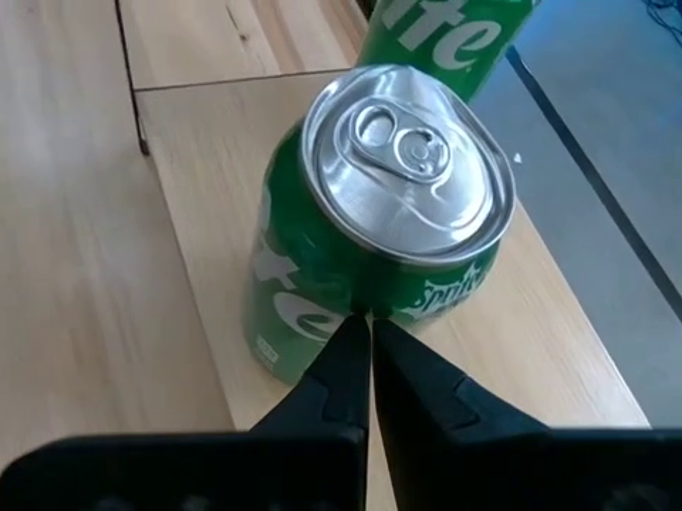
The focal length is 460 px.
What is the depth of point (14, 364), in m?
0.218
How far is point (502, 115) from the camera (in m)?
1.716
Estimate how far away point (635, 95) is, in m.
1.990
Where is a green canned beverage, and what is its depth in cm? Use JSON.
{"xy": [387, 210], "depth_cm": 10.6}
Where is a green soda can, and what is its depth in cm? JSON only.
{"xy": [444, 36], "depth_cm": 19.4}
